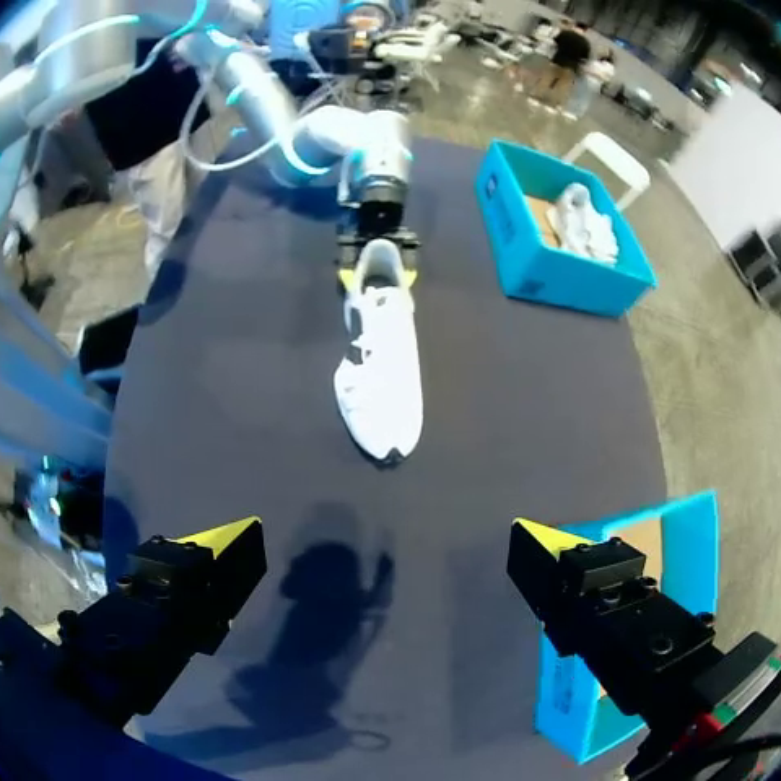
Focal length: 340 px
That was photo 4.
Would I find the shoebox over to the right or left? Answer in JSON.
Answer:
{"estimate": "right"}
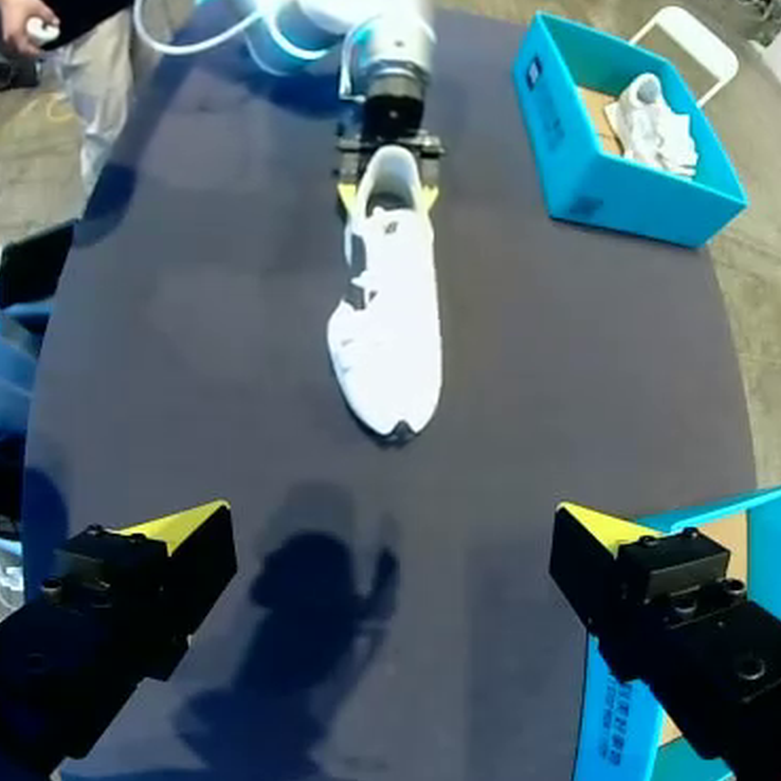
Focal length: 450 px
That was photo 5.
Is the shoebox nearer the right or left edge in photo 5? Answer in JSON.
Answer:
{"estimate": "right"}
